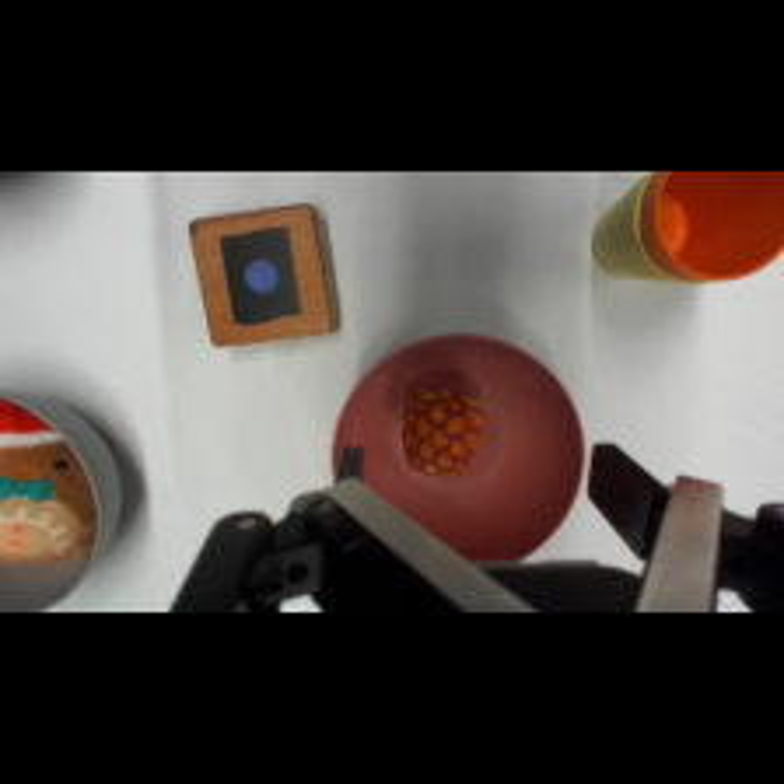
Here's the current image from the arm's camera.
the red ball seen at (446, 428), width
6 cm
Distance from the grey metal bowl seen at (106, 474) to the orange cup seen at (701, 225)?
46 cm
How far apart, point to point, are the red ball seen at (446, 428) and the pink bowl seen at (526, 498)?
8 cm
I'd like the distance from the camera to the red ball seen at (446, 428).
34 cm
